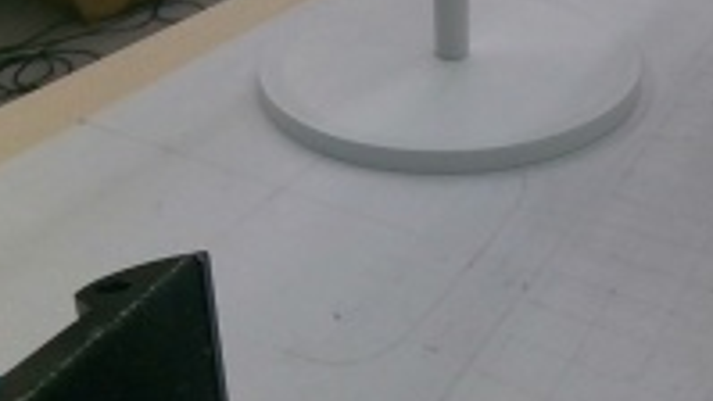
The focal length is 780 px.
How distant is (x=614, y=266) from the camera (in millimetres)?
300

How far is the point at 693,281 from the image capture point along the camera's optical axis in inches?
11.33

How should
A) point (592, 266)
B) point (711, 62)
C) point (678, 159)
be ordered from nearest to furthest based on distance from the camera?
point (592, 266) → point (678, 159) → point (711, 62)

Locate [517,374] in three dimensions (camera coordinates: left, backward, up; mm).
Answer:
(-55, -259, -60)

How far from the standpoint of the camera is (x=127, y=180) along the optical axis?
0.39 m

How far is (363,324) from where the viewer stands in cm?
28.9

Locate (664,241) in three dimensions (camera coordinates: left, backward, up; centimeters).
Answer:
(-12.9, -30.9, -1.7)

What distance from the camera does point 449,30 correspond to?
42.7 centimetres

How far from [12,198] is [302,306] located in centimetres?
15.8

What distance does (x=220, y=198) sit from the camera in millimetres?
367

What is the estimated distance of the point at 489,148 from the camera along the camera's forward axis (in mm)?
360

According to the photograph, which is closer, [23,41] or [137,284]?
[137,284]

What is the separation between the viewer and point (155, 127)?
0.43m

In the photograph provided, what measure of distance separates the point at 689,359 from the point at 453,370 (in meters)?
0.08

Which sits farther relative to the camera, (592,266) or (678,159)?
(678,159)

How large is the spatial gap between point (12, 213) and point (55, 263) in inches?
1.92

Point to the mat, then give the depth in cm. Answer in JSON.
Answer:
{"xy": [686, 352], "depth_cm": 25.8}

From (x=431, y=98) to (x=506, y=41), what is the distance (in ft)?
0.26
